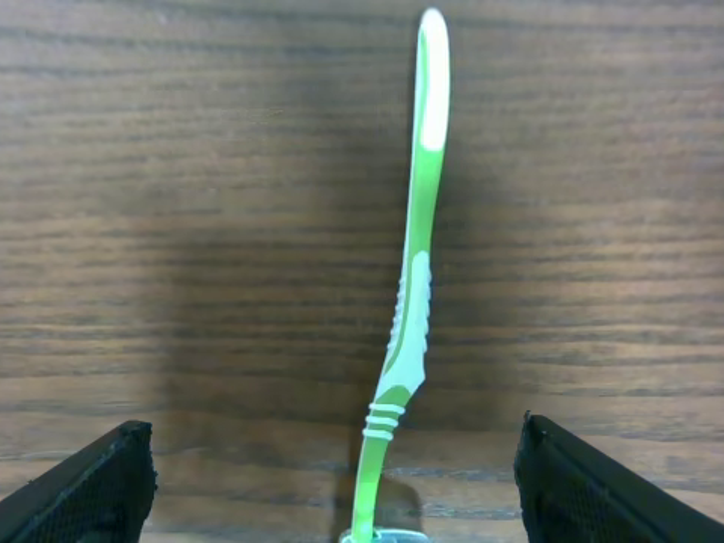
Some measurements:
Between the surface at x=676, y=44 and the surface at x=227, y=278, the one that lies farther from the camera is the surface at x=676, y=44.
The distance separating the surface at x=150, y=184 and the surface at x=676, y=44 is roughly 0.178 m.
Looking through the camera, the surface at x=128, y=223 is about 0.147 m away.
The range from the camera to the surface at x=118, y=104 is 0.157 m.
